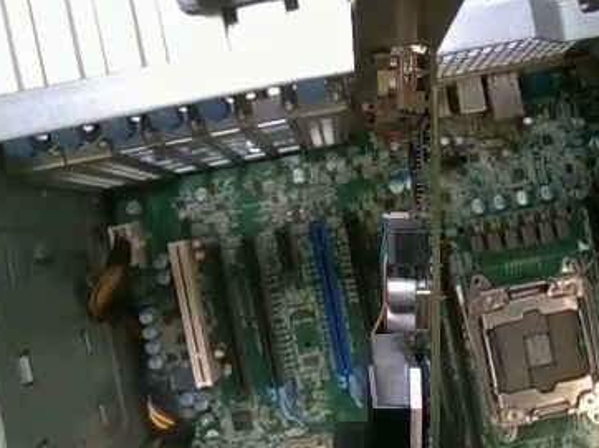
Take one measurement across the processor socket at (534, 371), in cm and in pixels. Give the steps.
Real span ~ 8.1 cm
Endpoints: (527, 284), (538, 419)
Span in the image = sqrt((538 - 527)**2 + (419 - 284)**2) = 135 px
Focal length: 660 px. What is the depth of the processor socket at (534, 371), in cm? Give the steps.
Depth = focal length * real span / span in the image = 660 * 8.1 / 135 = 39.6 cm
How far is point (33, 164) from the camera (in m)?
0.28
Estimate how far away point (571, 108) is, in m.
0.39
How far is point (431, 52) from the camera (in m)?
0.15
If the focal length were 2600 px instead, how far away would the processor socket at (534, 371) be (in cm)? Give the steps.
Depth = focal length * real span / span in the image = 2600 * 8.1 / 135 = 156.0 cm
